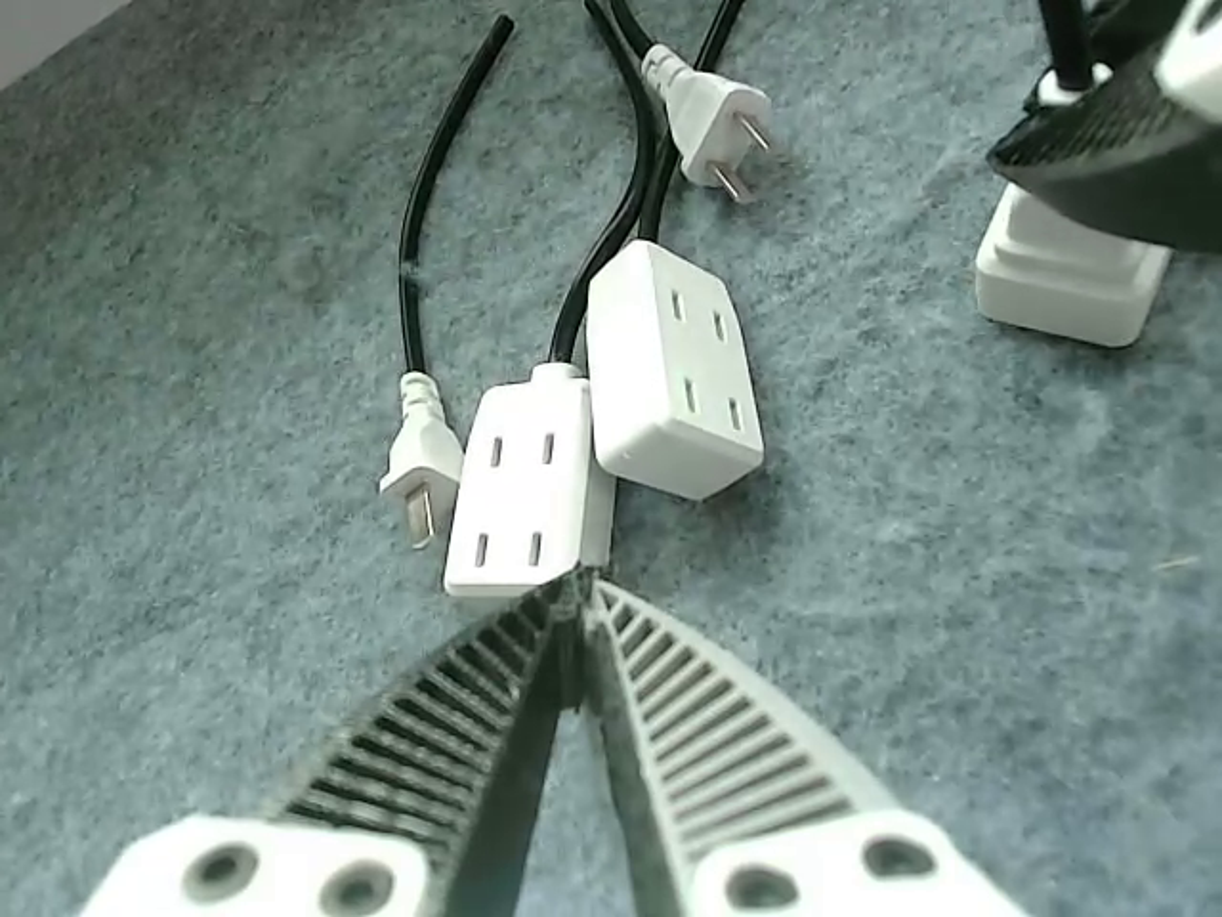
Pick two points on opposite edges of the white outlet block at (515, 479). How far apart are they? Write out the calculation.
True span ≈ 3.2 cm
Endpoints: (462, 474), (614, 490)
Span in pixels = √((614 - 462)² + (490 - 474)²) = 153 px
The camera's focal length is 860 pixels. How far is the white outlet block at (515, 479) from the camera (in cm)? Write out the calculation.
Depth = focal length · true span / span in pixels = 860 · 3.2 / 153 = 18.0 cm
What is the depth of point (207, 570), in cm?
22.9
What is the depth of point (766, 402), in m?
0.18
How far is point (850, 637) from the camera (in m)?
0.16
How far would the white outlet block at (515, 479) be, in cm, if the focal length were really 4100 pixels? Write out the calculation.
Depth = focal length · true span / span in pixels = 4100 · 3.2 / 153 = 85.8 cm
